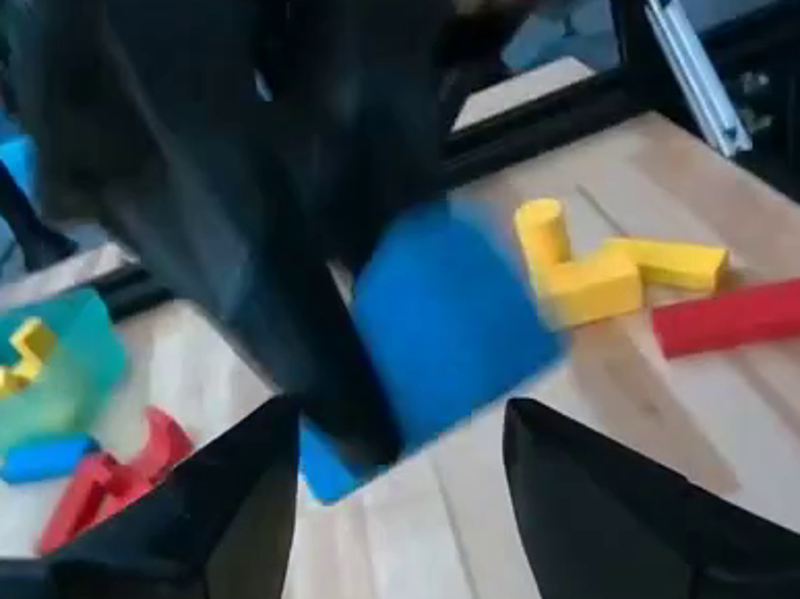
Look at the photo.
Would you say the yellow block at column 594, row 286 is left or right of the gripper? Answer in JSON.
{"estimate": "right"}
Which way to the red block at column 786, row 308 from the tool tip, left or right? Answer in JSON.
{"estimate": "right"}
